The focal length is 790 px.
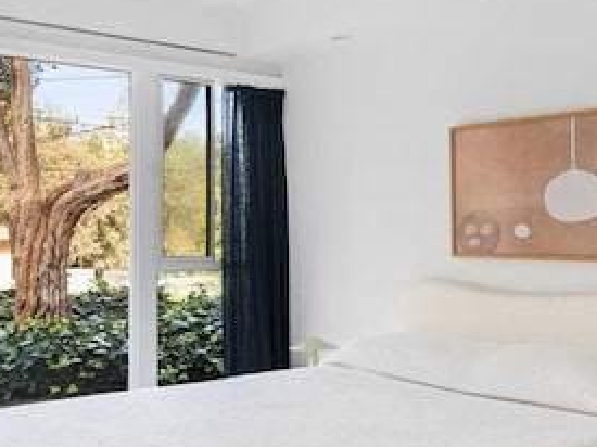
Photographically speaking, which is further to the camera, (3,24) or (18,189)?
(18,189)

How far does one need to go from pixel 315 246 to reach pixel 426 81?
3.62ft

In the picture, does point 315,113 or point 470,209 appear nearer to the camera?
point 470,209

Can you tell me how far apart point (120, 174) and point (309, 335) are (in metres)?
1.39

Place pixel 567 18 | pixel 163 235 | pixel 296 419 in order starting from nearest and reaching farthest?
pixel 296 419 < pixel 567 18 < pixel 163 235

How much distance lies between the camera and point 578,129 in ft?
10.3

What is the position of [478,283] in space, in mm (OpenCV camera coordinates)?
(797, 268, 3518)

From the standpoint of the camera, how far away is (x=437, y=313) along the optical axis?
3.56m

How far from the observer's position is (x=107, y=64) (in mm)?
3960

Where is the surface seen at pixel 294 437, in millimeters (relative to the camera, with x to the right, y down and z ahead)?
(-13, 624, 2277)

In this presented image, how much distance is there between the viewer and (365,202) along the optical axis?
4.09m

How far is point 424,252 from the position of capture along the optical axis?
3792 mm

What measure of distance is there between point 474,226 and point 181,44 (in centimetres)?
179

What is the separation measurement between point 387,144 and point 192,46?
1156 mm

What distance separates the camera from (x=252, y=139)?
440 cm

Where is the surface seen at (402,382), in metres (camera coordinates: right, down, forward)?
(0.41, 0.63, 3.10)

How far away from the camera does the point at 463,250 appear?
3.57 m

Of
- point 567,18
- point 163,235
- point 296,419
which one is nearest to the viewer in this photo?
point 296,419

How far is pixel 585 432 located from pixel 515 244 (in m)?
1.20

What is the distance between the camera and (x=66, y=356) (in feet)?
14.6

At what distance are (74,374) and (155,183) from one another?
1.23 meters

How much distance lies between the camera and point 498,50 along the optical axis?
350 centimetres

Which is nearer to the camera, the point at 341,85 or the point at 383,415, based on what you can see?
the point at 383,415
